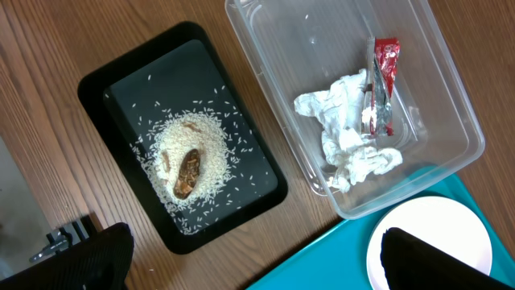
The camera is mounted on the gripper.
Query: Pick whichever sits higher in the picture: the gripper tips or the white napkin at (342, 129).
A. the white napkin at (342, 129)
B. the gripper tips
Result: A
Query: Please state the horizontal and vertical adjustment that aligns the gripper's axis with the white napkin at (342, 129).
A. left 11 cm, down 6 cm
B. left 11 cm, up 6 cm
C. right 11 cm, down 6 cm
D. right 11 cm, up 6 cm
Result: C
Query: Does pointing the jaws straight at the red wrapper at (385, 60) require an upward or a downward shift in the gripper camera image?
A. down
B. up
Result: B
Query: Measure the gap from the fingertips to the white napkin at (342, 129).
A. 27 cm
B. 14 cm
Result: A
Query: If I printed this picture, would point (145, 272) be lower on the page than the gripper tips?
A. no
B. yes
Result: B
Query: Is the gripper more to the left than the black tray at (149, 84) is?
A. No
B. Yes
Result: A
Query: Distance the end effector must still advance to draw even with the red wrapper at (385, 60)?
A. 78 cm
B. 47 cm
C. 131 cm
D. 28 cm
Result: D
